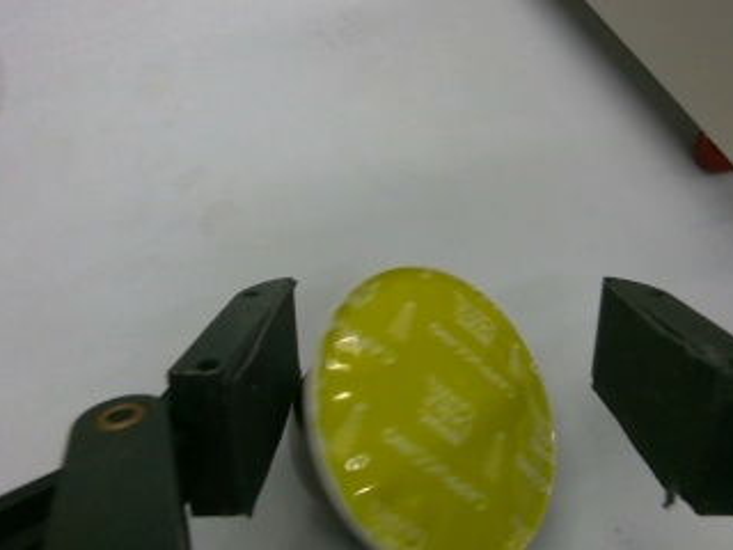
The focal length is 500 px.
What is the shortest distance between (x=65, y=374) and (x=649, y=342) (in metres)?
0.129

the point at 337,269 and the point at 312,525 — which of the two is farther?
the point at 337,269

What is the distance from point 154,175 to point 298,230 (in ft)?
0.162

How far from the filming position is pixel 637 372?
8.0 centimetres

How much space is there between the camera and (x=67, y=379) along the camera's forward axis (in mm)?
125

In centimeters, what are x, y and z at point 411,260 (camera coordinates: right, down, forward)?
(1.3, -0.4, 13.9)

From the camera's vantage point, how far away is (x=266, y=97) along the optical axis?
0.173m

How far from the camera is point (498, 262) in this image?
13.8 cm

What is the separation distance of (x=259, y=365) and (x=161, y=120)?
122 mm

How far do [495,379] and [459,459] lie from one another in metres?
0.015

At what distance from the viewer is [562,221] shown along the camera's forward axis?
0.145 metres

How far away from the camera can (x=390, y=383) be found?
0.079 m

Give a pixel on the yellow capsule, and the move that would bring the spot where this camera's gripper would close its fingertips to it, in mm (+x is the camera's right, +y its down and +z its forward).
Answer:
(434, 402), offset (-8, 13, -34)

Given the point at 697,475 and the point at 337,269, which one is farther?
the point at 337,269

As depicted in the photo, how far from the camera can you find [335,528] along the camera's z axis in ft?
0.352

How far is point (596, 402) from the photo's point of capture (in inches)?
4.65

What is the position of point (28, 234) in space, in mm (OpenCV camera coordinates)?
(-94, -11, 146)

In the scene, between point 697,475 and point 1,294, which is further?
point 1,294
